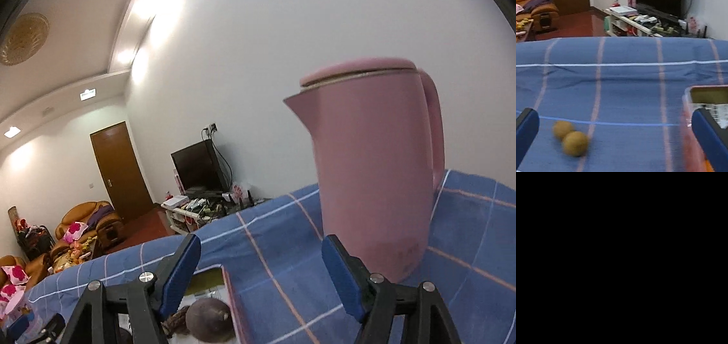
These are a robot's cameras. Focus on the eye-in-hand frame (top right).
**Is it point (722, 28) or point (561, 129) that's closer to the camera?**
point (561, 129)

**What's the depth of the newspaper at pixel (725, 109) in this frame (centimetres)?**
22.1 centimetres

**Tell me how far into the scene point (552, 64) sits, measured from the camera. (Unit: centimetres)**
28.2 centimetres

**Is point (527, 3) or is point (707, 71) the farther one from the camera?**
point (527, 3)

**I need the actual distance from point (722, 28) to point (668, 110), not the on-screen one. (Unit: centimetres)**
127.6 centimetres

